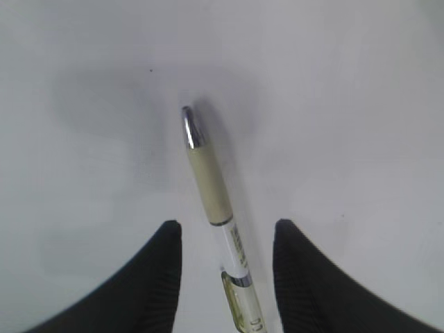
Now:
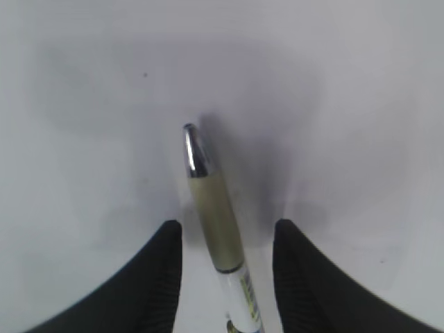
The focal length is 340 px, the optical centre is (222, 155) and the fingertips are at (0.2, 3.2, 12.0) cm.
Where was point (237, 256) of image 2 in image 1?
[227, 211]
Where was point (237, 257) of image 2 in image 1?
[227, 212]
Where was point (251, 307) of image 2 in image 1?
[240, 255]
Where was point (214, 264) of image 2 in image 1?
[208, 218]
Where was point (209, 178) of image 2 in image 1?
[202, 149]
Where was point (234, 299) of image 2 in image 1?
[225, 248]
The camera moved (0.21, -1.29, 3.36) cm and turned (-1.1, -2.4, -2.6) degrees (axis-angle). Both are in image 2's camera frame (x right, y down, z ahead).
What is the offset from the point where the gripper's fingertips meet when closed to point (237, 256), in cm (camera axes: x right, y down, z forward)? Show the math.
In image 1: (227, 211)
Lens distortion: small
Without the rotation = (227, 211) rotated by (1.1, 2.4, 2.6) degrees = (239, 205)
Disparity in y = 205 - 256 = -51 px
Pixels from centre = 205 - 155 = 50 px
Depth = (focal length × move down - pixels from centre × move ahead) / disparity = (340 × (-1.29) - 50 × 3.36) / (-51) = (-438.6 - 168) / (-51) = -606.6 / (-51) = 11.9 cm
Right of the camera = (x - centre x) × depth / focal length = (237 - 222) × 11.9 / 340 = 0.5 cm
Down from the camera = (y - centre y) × depth / focal length = (256 - 155) × 11.9 / 340 = 3.5 cm
Offset = (right, down, depth) - fingertips = (0.5, 3.5, 11.9) - (0.2, 3.2, 12.0) = (0.3, 0.3, -0.1) cm
Between the fingers? yes
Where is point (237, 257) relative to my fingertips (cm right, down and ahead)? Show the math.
In image 1: (227, 212)
Lens distortion: small
Without the rotation = (227, 212) rotated by (1.1, 2.4, 2.6) degrees = (239, 206)
Disparity in y = 206 - 257 = -51 px
Pixels from centre = 206 - 155 = 51 px
Depth = (focal length × move down - pixels from centre × move ahead) / disparity = (340 × (-1.29) - 51 × 3.36) / (-51) = (-438.6 - 171.36) / (-51) = -609.96 / (-51) = 12.0 cm
Right of the camera = (x - centre x) × depth / focal length = (237 - 222) × 12.0 / 340 = 0.5 cm
Down from the camera = (y - centre y) × depth / focal length = (257 - 155) × 12.0 / 340 = 3.6 cm
Offset = (right, down, depth) - fingertips = (0.5, 3.6, 12.0) - (0.2, 3.2, 12.0) = (0.3, 0.4, 0.0) cm
Between the fingers? yes
